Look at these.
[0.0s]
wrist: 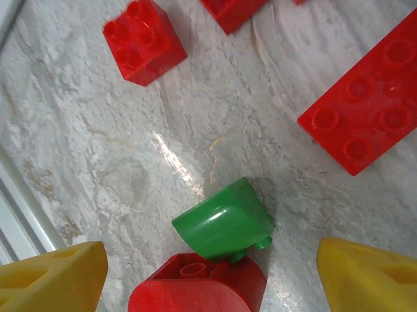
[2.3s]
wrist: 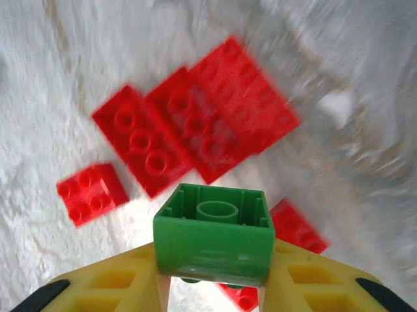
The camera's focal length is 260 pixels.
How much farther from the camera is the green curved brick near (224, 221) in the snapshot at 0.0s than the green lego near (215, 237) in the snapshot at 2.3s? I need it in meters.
0.04 m
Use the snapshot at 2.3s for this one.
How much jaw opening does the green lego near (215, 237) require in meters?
0.03 m
